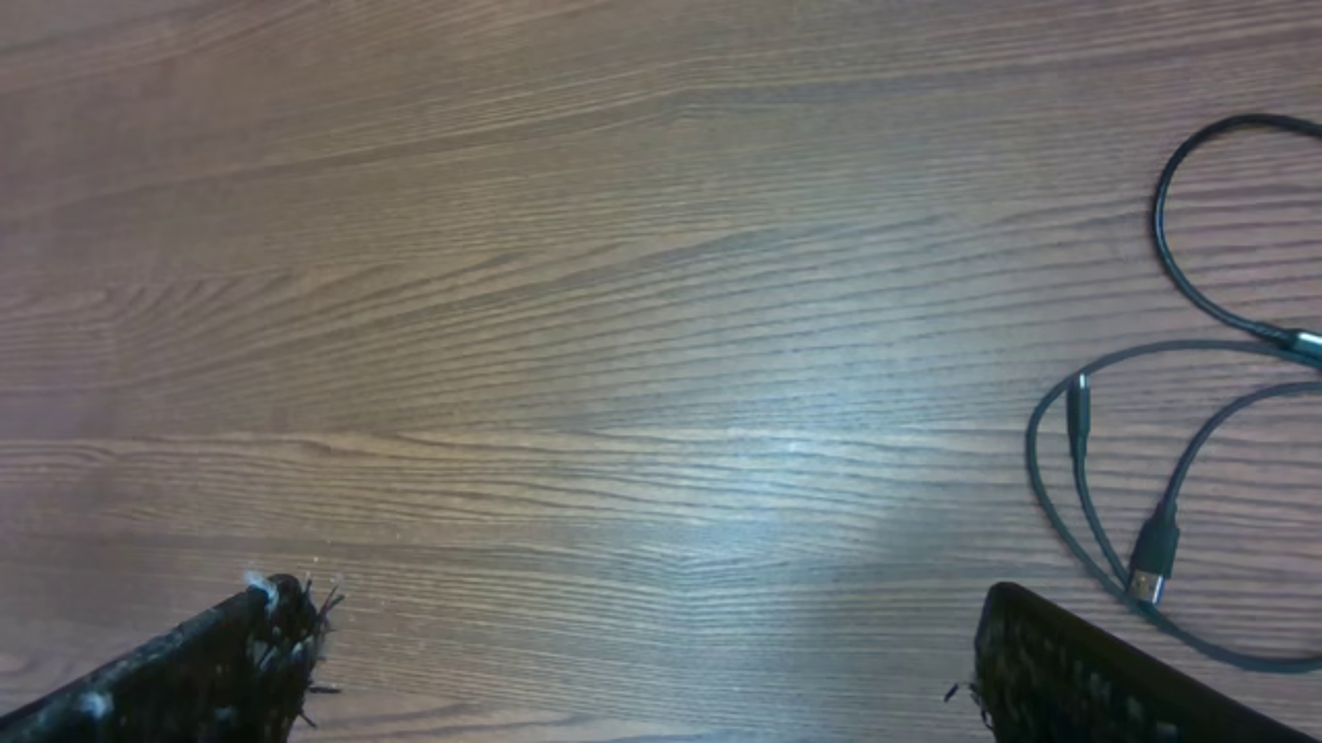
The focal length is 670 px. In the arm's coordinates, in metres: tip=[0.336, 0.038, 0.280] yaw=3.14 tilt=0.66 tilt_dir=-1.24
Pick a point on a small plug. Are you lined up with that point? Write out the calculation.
Small plug: at (1159, 537)
Going straight down, the gripper lands at: (786, 526)
Offset right in the image: about 0.178 m
Offset up in the image: about -0.003 m
Image right, in the arm's axes = (cos(yaw), sin(yaw)) = (cos(3.14), sin(3.14)) = (-1.000, 0.002)
Image up, in the arm's axes = (-sin(yaw), cos(yaw)) = (-0.002, -1.000)
Move = offset right * image right + offset up * image up = 0.178 * (-1.000, 0.002) + (-0.003) * (-0.002, -1.000) = (-0.178, 0.003) m
Target = tip + move = (0.336, 0.038) + (-0.178, 0.003) = (0.158, 0.041) m
Distance to move = sqrt((-0.178)^2 + 0.003^2) = 0.178 m
Lined up (within 0.02 m)? 0.178 >= 0.02, so no
